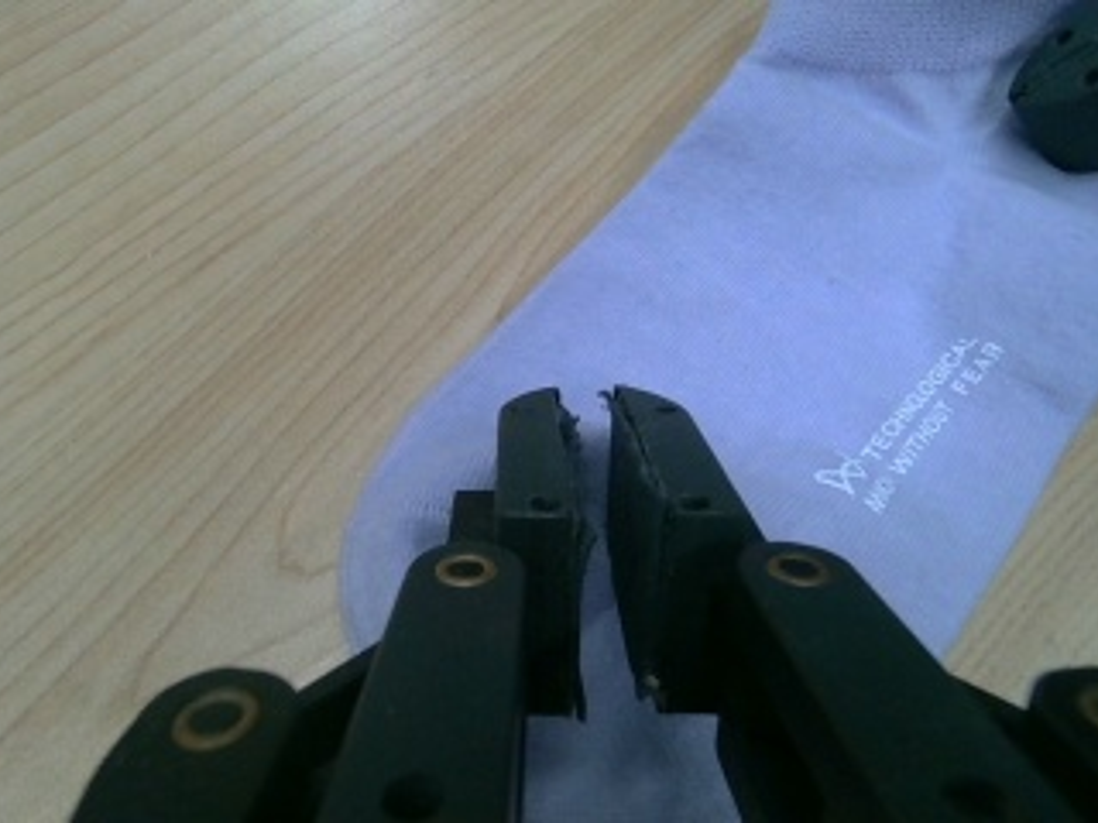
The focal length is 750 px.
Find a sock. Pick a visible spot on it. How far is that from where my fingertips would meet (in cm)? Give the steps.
Where the fingertips would meet: pixel (571, 461), depth ≈ 11.4 cm
Sock: pixel (890, 296), depth ≈ 11.8 cm
Forward = object depth - fingertip depth = 11.8 - 11.4 = 0.4 cm
Right of the fingertips ≈ 5.1 cm
Down from the fingertips ≈ -2.6 cm
Distance = √(forward² + right² + down²) = √(0.4² + 5.1² + (-2.6)²) = 5.7 cm
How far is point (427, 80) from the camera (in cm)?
16.1
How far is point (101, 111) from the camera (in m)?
0.159
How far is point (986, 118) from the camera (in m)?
0.151
